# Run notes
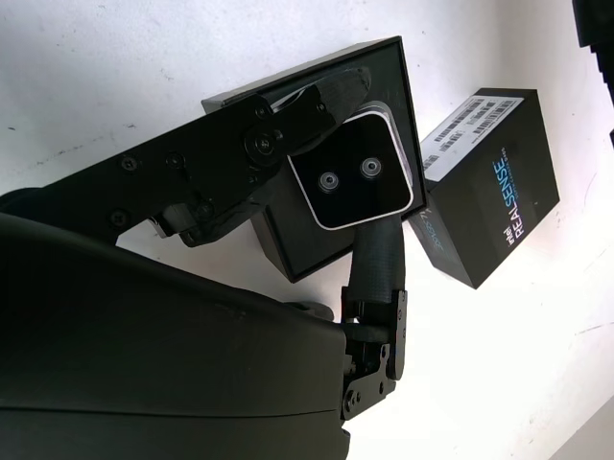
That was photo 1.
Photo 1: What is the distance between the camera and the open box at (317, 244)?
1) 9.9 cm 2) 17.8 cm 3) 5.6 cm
2
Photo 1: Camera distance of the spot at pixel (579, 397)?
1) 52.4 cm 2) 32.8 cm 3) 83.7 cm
1
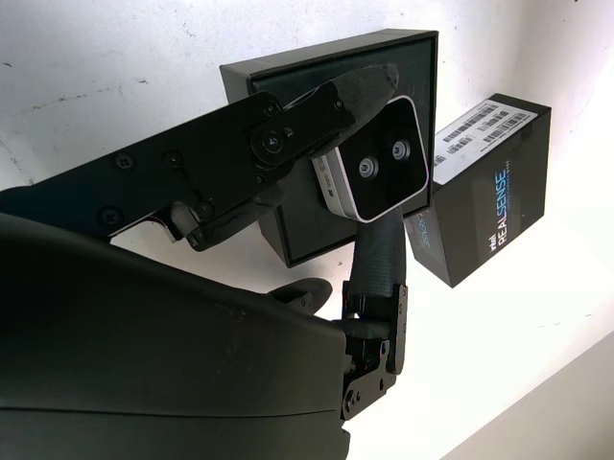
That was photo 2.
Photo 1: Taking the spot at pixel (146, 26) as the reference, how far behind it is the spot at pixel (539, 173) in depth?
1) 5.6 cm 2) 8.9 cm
2
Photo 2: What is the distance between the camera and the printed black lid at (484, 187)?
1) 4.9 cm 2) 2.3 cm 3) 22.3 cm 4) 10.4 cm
3
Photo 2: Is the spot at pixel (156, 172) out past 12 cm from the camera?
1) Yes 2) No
2
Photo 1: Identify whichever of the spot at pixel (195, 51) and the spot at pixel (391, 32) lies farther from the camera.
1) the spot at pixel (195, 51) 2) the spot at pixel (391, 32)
2
